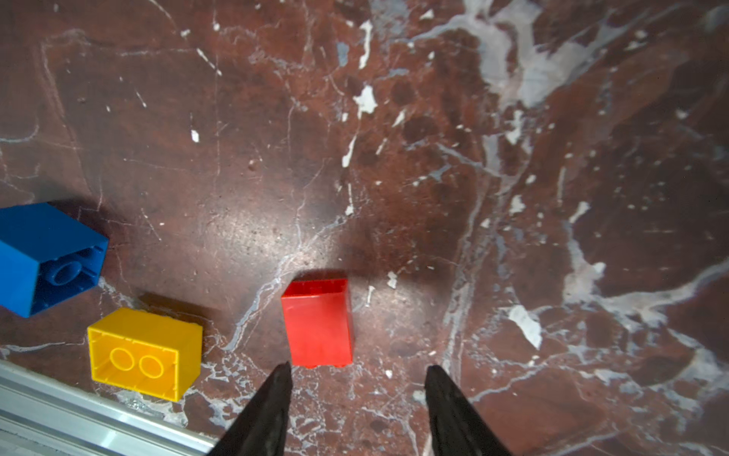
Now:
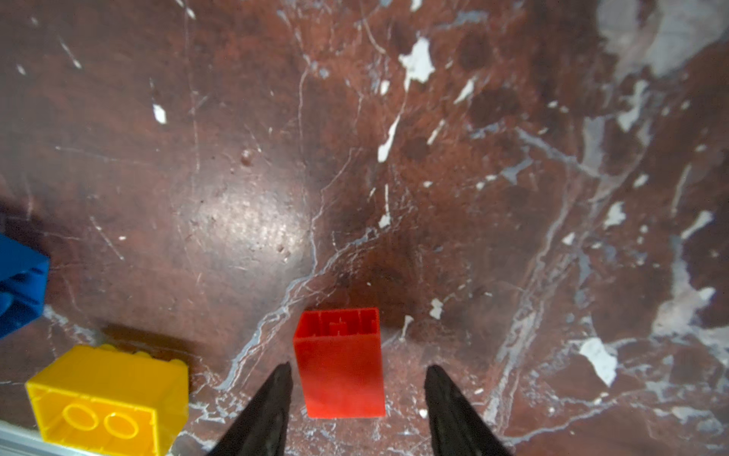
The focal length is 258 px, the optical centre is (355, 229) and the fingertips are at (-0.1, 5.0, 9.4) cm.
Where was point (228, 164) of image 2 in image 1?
[239, 170]
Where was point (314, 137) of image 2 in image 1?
[298, 151]
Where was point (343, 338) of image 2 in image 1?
[319, 296]
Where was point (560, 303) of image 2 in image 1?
[487, 275]
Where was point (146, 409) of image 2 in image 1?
[171, 349]
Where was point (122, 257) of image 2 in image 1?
[160, 238]
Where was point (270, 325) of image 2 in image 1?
[266, 294]
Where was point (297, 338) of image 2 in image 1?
[284, 296]
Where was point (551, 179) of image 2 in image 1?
[466, 179]
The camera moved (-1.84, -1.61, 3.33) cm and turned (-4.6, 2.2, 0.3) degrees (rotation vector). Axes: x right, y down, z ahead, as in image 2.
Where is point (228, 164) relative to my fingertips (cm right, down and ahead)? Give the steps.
Same point in image 1: (239, 170)
Lens distortion: small
Corrected for the turn = (239, 170) rotated by (4.6, -2.2, -0.3) degrees = (224, 147)
Disparity in y = 147 − 164 = -17 px
Pixels from centre = 147 − 229 = -82 px
Depth = (focal length × move down − pixels from centre × move ahead) / disparity = (258 × (-1.61) − (-82) × 3.33) / (-17) = (-415.38 − (-273.06)) / (-17) = -142.32 / (-17) = 8.4 cm
Right of the camera = (x − centre x) × depth / focal length = (228 − 355) × 8.4 / 258 = -4.1 cm
Down from the camera = (y − centre y) × depth / focal length = (164 − 229) × 8.4 / 258 = -2.1 cm
Offset = (right, down, depth) − fingertips = (-4.1, -2.1, 8.4) − (-0.1, 5.0, 9.4) = (-4.0, -7.1, -1.0) cm
Would closing now pinch that exact spot? no
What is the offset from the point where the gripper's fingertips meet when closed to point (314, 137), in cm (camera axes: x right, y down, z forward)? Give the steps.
Same point in image 1: (298, 151)
Lens distortion: small
Corrected for the turn = (298, 151) rotated by (4.6, -2.2, -0.3) degrees = (285, 127)
Disparity in x = 285 − 314 = -29 px
Pixels from centre = 285 − 355 = -70 px
Depth = (focal length × move right − pixels from centre × move ahead) / disparity = (258 × (-1.84) − (-70) × 3.33) / (-29) = (-474.72 − (-233.1)) / (-29) = -241.62 / (-29) = 8.3 cm
Right of the camera ≈ -1.3 cm
Down from the camera ≈ -2.8 cm
Offset = (right, down, depth) − fingertips = (-1.3, -2.8, 8.3) − (-0.1, 5.0, 9.4) = (-1.2, -7.8, -1.1) cm
Would closing now pinch that exact spot? no
